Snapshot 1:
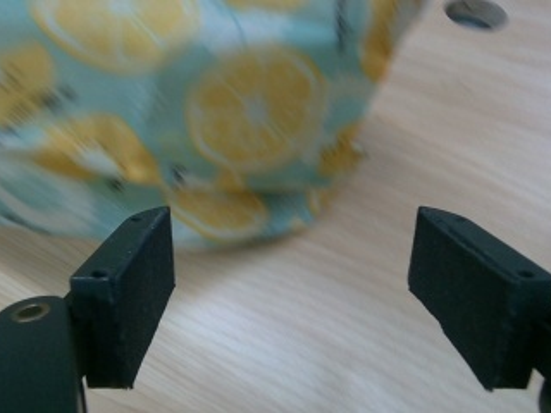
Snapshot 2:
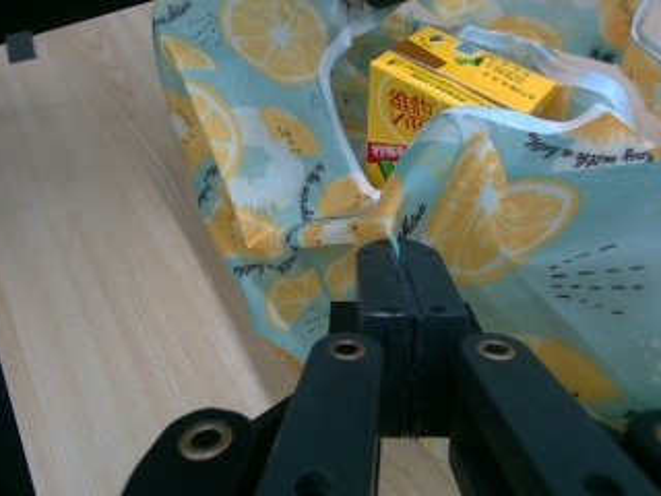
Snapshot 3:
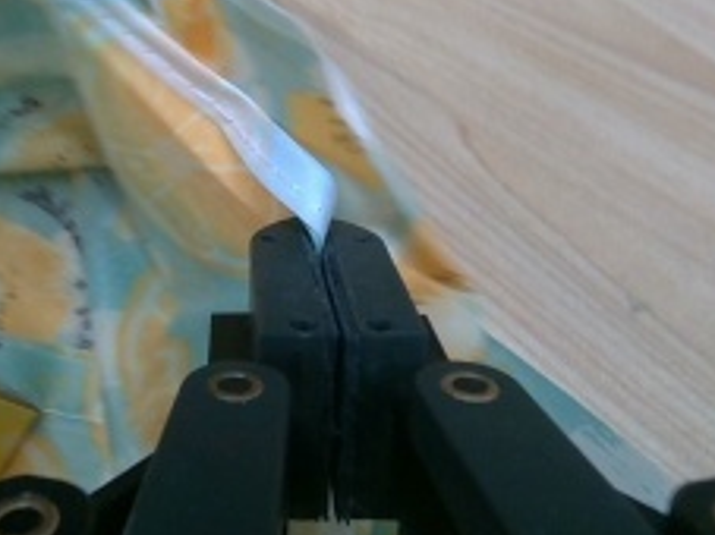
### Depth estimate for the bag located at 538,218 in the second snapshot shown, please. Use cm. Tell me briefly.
About 10.9 cm.

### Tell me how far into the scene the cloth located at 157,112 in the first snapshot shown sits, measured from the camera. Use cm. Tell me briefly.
The camera is 13.6 cm from the cloth located at 157,112 in the first snapshot shown.

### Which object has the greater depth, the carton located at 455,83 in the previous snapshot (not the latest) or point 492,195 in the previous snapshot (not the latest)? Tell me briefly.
The carton located at 455,83 in the previous snapshot (not the latest), by depth.

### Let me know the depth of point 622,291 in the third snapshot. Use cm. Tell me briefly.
Roughly 16.1 cm.

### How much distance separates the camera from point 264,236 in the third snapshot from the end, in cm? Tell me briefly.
Somewhere near 19.7 cm.

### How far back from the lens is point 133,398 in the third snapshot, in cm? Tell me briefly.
Maybe 13.8 cm.

